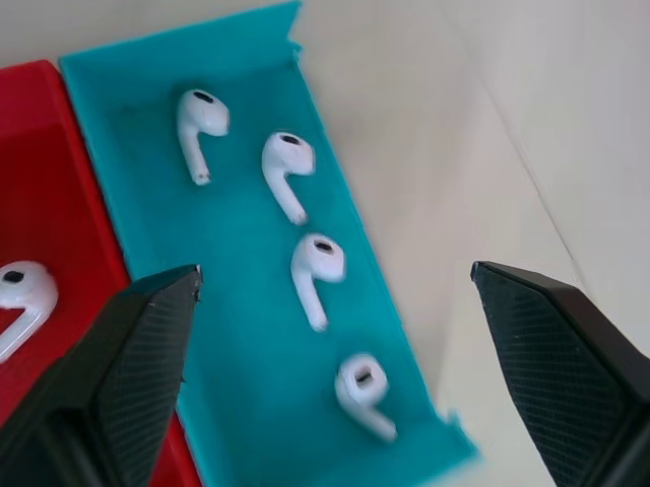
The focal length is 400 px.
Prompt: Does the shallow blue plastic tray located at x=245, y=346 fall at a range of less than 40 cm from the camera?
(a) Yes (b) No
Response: (a) Yes

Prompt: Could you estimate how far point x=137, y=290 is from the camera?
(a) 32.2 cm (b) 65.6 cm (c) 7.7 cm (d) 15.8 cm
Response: (c) 7.7 cm

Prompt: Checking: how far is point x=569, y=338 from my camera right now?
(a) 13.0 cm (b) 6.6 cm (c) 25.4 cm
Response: (b) 6.6 cm

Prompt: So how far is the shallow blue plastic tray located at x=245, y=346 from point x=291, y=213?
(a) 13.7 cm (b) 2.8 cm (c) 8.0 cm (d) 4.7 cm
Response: (c) 8.0 cm

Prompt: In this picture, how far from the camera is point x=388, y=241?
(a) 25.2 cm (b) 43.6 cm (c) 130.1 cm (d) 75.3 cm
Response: (a) 25.2 cm

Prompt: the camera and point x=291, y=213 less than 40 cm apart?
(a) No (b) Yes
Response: (b) Yes

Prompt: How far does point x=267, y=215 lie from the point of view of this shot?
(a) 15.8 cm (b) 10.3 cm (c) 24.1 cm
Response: (c) 24.1 cm

